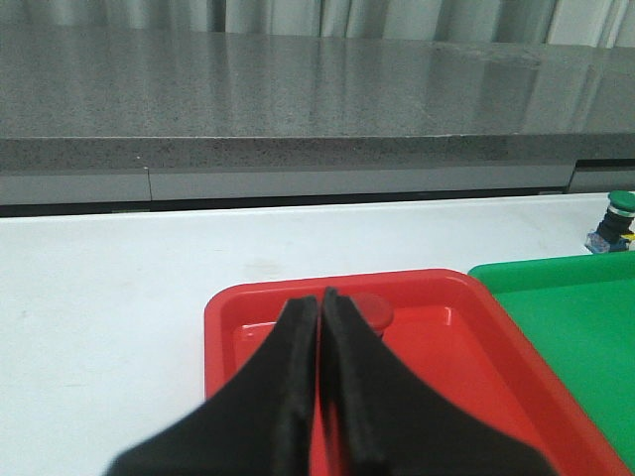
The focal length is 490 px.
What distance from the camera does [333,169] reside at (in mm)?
626

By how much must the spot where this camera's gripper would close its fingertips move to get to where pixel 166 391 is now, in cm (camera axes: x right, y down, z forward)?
(-11.7, 10.0, 26.3)

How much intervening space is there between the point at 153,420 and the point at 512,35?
124.3cm

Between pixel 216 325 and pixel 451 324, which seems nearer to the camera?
pixel 216 325

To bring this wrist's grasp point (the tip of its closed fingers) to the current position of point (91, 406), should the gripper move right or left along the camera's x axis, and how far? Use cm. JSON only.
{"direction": "left", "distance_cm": 16.6}

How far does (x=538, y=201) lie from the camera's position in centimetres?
71.6

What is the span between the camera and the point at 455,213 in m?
0.66

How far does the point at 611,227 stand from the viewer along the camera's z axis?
56.6 centimetres

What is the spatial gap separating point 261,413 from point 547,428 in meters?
0.37

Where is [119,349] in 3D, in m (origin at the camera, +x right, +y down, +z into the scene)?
(-0.165, 0.110, 0.411)

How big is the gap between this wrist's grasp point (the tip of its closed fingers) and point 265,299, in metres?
0.33

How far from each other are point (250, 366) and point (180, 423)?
19mm

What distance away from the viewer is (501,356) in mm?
415

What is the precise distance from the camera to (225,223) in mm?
589

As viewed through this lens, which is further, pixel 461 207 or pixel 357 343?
pixel 461 207

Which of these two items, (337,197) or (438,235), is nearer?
(438,235)

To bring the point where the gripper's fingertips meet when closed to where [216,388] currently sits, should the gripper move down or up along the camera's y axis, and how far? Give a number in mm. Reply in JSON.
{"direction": "down", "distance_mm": 88}

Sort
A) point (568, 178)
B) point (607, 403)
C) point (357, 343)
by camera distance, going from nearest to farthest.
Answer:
1. point (357, 343)
2. point (607, 403)
3. point (568, 178)

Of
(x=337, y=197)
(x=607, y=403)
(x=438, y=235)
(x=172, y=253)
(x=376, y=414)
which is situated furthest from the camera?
(x=337, y=197)

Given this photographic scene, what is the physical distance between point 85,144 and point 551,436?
517mm

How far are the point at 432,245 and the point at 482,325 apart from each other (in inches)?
6.36

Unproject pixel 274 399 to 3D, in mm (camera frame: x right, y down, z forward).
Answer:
(-6, 25, 69)

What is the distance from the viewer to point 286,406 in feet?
0.22

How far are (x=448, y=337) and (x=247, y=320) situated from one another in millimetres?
185

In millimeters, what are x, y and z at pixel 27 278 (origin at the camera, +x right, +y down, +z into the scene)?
(-280, 58, 476)

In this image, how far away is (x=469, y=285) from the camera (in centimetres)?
47.0

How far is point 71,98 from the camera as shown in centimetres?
63.1
